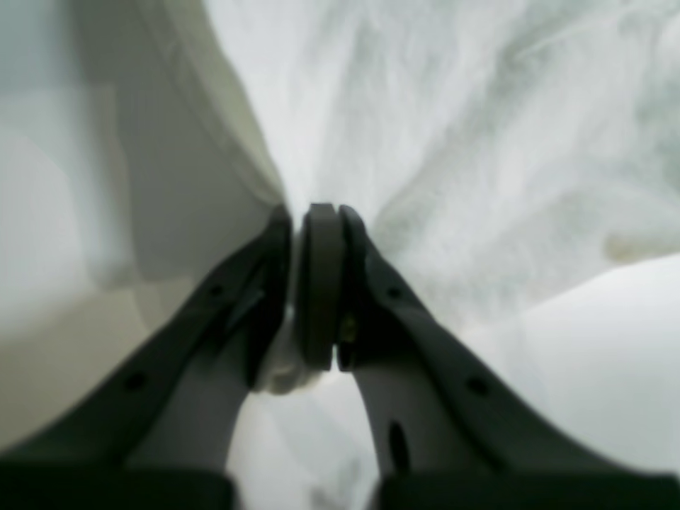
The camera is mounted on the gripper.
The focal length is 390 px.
what is distance of the spot at (88,78) to the camera
Measure in meters. A rough figure will do.
Answer: About 0.12 metres from the camera.
Find the depth of the spot at (137,313). Measure in meters. A rough figure will do.
Answer: Roughly 0.12 metres from the viewpoint.
is the spot at (60,27) further away than 0.17 metres from cam
Answer: No
At what distance from the camera does the spot at (533,73) appear in meters? A rough figure will do.
Answer: That's 0.15 metres.
